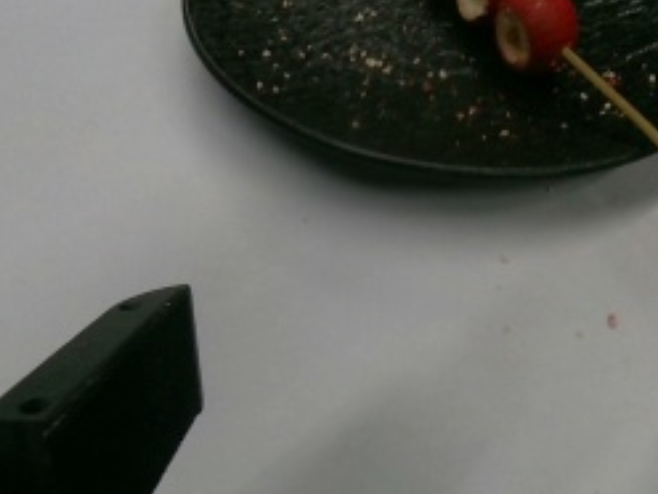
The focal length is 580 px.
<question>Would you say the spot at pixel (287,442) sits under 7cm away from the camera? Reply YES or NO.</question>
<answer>NO</answer>
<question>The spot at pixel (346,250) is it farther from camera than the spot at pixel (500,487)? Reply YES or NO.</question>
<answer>YES</answer>
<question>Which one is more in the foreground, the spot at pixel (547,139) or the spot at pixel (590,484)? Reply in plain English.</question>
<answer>Pretty sure it's the spot at pixel (590,484).</answer>
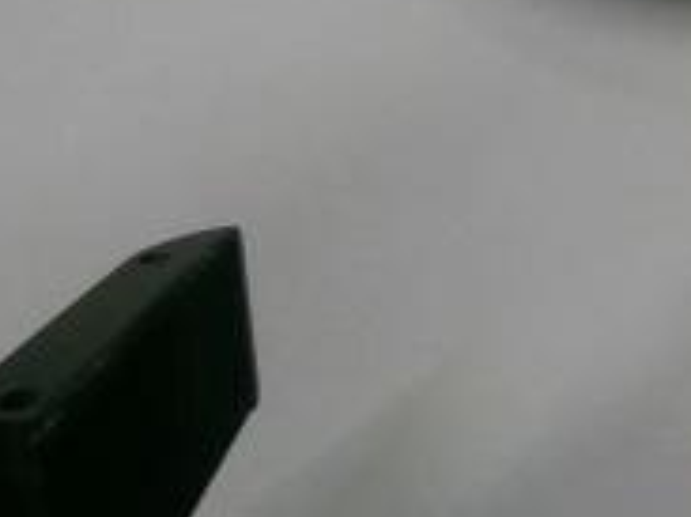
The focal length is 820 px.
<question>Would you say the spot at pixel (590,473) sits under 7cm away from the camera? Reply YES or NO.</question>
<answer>NO</answer>
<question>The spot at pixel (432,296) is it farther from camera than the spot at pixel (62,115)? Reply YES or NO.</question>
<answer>NO</answer>
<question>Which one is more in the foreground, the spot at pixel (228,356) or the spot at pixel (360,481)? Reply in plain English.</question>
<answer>Pretty sure it's the spot at pixel (228,356).</answer>
